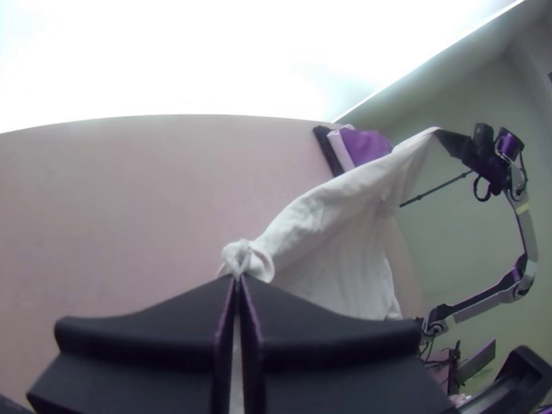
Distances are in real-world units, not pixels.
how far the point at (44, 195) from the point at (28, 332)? 13.6 cm
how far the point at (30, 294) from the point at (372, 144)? 74.3 cm
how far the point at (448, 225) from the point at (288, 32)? 181.0 cm
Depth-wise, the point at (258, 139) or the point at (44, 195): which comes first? The point at (44, 195)
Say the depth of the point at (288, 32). 47.1 cm
